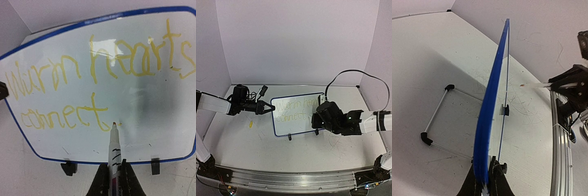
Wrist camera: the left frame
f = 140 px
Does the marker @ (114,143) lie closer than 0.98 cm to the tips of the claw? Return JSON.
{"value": false}

